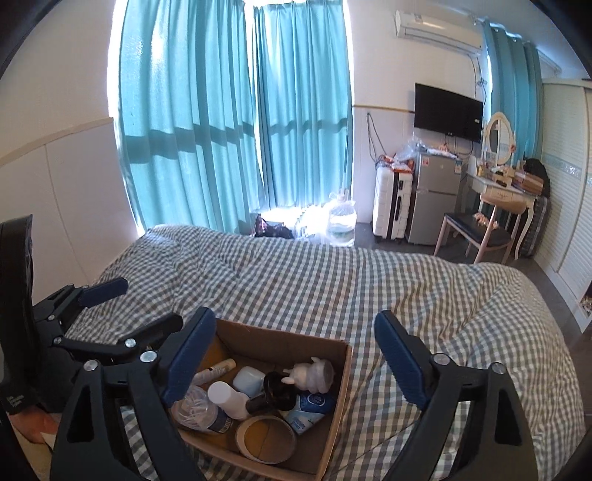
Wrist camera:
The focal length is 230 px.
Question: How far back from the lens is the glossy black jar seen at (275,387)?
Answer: around 10.4 inches

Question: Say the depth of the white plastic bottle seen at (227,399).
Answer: around 8.6 inches

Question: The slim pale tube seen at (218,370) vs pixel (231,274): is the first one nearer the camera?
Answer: yep

